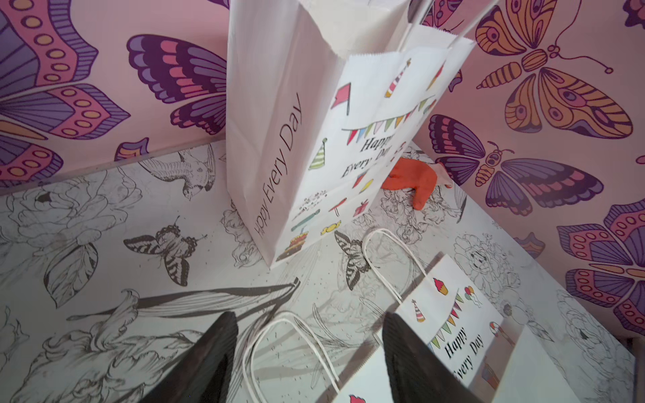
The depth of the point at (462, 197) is 20.3 inches.
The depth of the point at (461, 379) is 11.9 inches.
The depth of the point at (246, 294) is 11.5 inches.
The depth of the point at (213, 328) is 3.1 inches.
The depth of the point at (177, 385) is 2.3 inches.
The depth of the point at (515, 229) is 20.0 inches.
